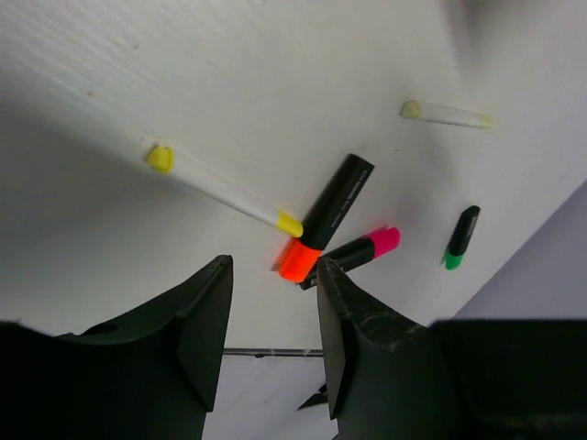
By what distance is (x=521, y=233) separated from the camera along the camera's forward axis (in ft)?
2.175

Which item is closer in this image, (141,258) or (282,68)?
(282,68)

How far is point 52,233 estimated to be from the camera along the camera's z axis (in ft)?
0.538

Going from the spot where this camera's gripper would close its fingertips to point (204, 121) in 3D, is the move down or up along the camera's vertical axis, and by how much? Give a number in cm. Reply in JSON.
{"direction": "up", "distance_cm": 6.6}

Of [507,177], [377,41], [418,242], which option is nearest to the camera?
[377,41]

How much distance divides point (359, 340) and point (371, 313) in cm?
2.2

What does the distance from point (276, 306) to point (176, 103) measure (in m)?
0.208

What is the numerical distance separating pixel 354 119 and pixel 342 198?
2.14 inches

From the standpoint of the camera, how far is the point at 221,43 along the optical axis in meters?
0.154

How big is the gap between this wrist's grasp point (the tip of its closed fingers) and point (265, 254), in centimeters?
11.5

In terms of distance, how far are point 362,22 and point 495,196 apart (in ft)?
1.203

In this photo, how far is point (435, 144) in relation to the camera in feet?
0.988

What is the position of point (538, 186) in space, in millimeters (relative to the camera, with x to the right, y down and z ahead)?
(386, -56, 544)

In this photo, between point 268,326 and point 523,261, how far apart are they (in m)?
0.665

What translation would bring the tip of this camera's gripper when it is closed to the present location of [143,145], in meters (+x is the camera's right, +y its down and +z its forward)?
(-0.059, -0.052, 0.013)

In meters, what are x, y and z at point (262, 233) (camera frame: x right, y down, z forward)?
(-0.016, 0.007, 0.248)

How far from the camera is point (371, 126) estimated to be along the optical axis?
0.795 feet

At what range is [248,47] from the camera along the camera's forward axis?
162 millimetres

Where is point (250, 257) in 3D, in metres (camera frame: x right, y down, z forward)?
(-0.025, 0.024, 0.256)

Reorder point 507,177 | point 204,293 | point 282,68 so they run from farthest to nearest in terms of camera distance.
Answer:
point 507,177 → point 282,68 → point 204,293

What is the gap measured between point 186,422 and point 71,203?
0.391ft

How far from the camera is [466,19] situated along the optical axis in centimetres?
23.0

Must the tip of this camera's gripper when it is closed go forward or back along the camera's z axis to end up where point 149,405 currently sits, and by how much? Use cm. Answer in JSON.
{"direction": "back", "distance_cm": 8.5}

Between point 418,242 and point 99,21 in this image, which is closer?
point 99,21

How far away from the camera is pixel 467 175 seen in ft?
1.228

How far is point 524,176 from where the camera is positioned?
1.569 feet
